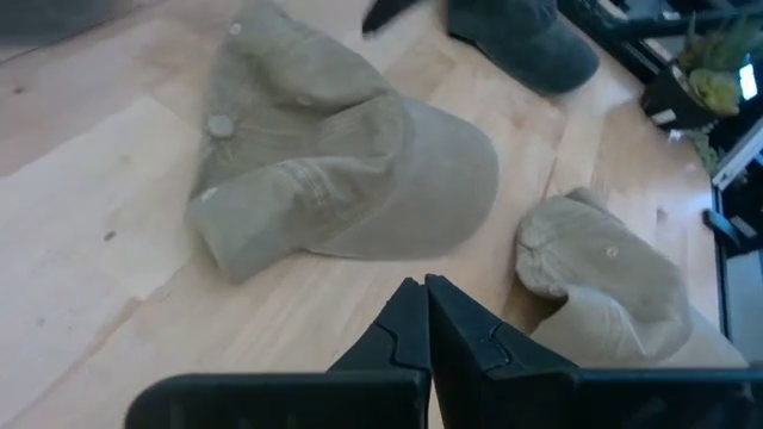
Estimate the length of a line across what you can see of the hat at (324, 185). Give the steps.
Actual size ≈ 18.5 cm
Edges: (206, 114), (440, 254)
Size in the image = √((440 - 206)² + (254 - 114)²) = 273 px
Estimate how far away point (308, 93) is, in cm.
25.1
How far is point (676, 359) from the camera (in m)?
0.26
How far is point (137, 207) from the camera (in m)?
0.21
